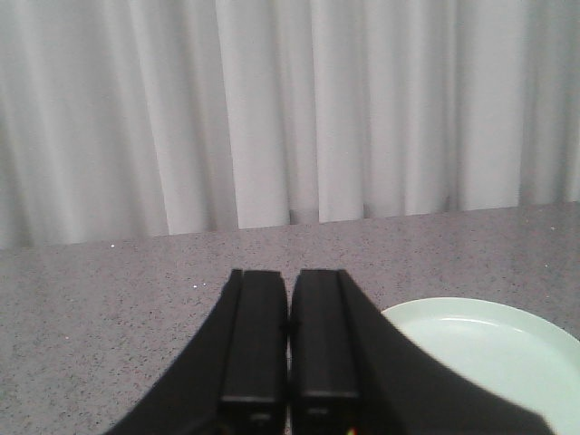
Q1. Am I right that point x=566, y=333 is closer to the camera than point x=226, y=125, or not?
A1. Yes

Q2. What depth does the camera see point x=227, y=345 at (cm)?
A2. About 8.1 centimeters

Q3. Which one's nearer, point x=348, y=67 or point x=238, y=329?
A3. Point x=238, y=329

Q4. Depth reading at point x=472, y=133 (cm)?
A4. About 70.1 centimeters

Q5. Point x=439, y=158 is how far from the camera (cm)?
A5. About 70.7 centimeters

